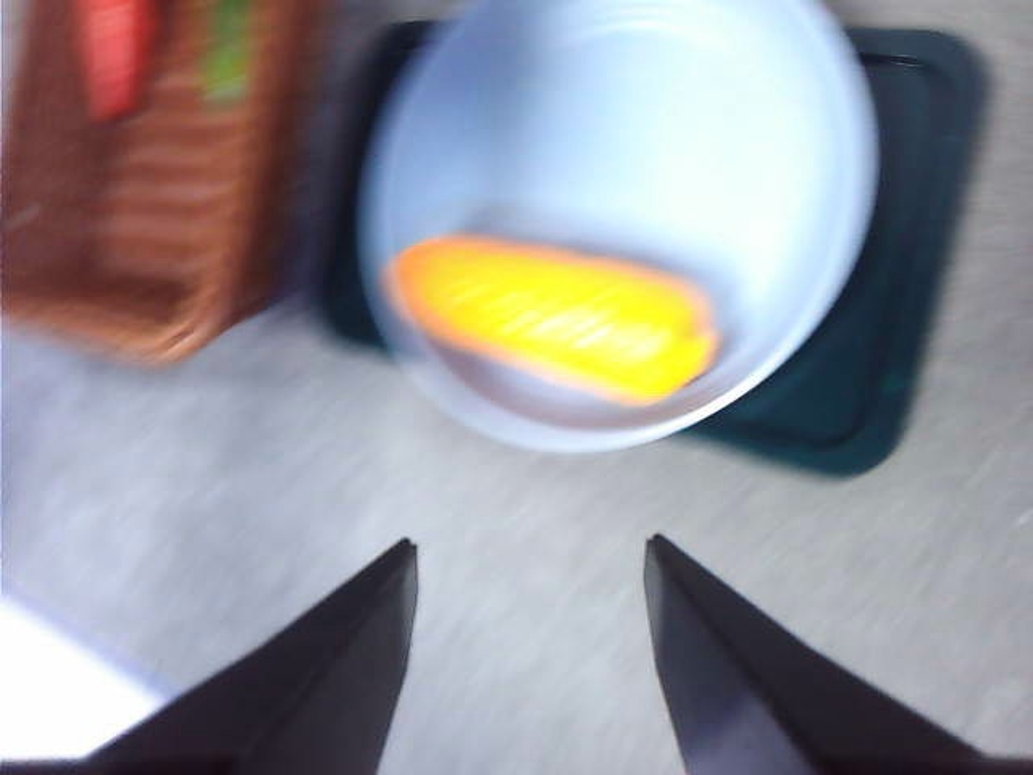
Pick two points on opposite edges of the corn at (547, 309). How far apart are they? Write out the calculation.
True size ≈ 13.8 cm
Endpoints: (394, 263), (713, 359)
Size in the image = √((713 - 394)² + (359 - 263)²) = 333 px
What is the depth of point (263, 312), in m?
0.385
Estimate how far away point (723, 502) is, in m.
0.278
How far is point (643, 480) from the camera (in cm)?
29.3
